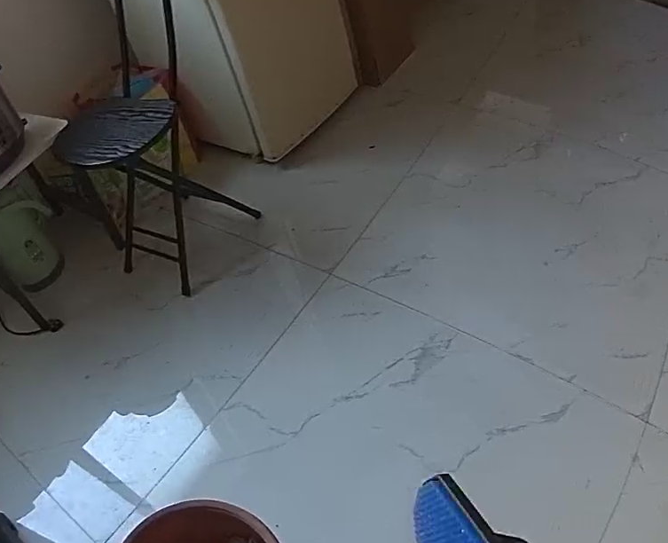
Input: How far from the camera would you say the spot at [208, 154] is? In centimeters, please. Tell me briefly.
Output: About 167 cm from the camera.
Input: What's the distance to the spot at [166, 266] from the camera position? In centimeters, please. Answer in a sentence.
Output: Its depth is about 138 cm.
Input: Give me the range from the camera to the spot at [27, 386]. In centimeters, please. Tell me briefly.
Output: 118 cm, roughly.
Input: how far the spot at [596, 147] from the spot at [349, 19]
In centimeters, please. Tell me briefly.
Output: About 84 cm.
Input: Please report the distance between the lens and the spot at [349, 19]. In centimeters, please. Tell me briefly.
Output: Close to 162 cm.
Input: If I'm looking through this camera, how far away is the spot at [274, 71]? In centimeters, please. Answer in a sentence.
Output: The depth is 142 cm.
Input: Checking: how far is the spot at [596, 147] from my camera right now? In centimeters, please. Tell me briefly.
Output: Approximately 147 cm.
